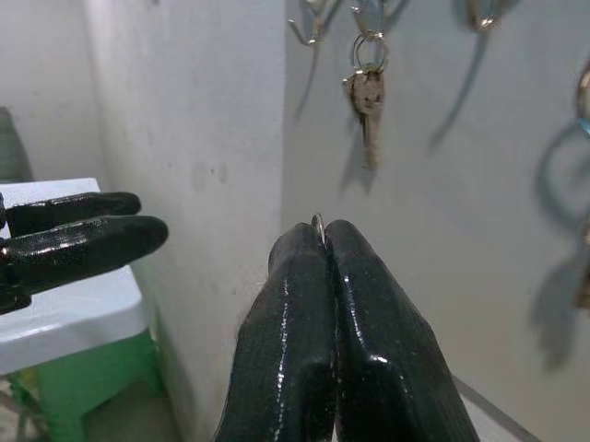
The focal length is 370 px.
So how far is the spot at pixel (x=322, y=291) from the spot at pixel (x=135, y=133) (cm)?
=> I'd say 101 centimetres.
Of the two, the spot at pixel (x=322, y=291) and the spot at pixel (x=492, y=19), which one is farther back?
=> The more distant is the spot at pixel (x=492, y=19).
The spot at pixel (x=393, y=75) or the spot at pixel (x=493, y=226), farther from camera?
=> The spot at pixel (x=393, y=75), I'd say.
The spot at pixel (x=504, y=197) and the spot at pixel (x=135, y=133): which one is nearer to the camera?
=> The spot at pixel (x=504, y=197) is in front.
